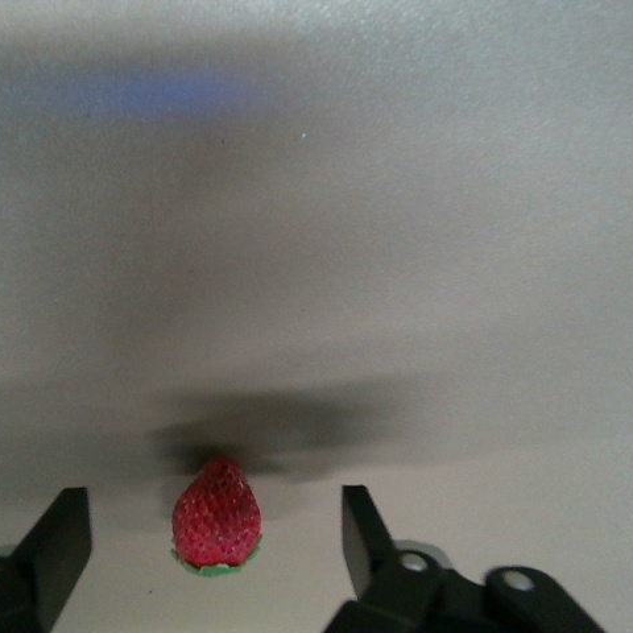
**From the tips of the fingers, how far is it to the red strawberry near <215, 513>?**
About 0.6 cm straight-line.

